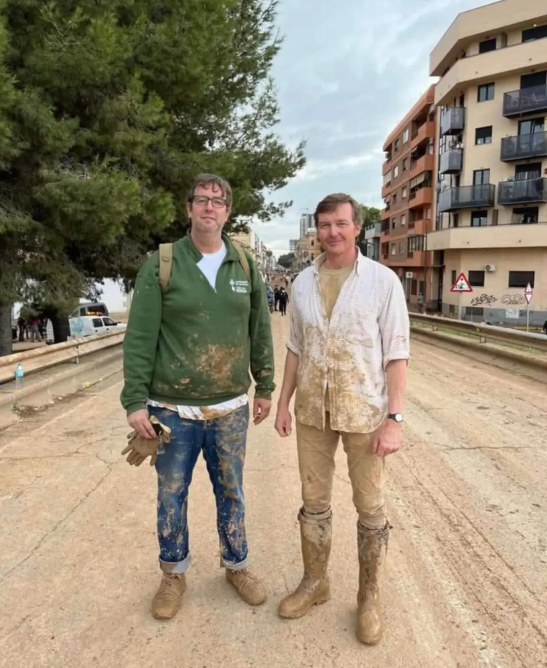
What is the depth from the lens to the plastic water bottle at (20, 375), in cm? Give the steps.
Edges: (19, 363), (19, 388)
Actual size parallel to the image plane ~ 37.2 cm
Size in pixels = 388 - 363 = 25 px
Focal length ~ 510 px
Depth = focal length * actual size / size in pixels = 510 * 37.2 / 25 = 758.9 cm
